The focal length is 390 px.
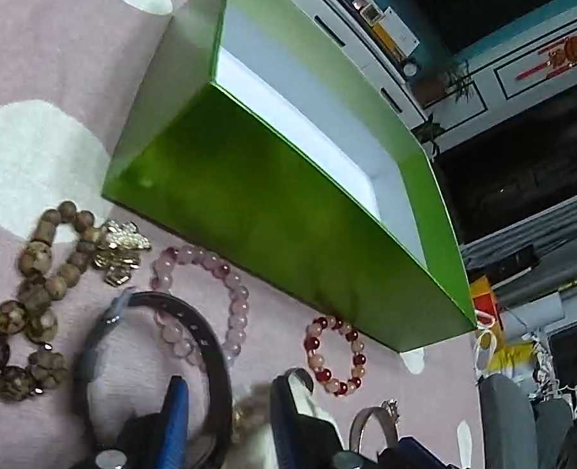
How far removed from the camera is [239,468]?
0.125m

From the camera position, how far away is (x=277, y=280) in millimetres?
213

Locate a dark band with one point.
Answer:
(157, 330)

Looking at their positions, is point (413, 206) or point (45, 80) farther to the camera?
point (413, 206)

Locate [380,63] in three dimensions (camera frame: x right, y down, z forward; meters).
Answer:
(0.531, -0.951, 2.002)

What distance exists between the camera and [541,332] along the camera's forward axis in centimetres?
181.4

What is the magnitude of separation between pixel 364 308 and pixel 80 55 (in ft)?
0.737

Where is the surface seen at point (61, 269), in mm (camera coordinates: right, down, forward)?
(-75, 10, 114)

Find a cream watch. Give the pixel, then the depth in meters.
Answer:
(259, 457), 0.126 meters

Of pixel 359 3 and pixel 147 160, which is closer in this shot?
pixel 147 160

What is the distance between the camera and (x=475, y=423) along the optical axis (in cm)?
46.1

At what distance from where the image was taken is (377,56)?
1967mm

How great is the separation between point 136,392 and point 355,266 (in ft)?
0.406

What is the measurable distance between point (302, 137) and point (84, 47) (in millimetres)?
199

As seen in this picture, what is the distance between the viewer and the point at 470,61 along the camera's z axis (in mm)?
2261

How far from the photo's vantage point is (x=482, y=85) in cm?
242.3

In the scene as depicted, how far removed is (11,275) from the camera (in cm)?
10.7

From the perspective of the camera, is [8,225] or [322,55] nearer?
[8,225]

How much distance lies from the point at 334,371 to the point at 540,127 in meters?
3.266
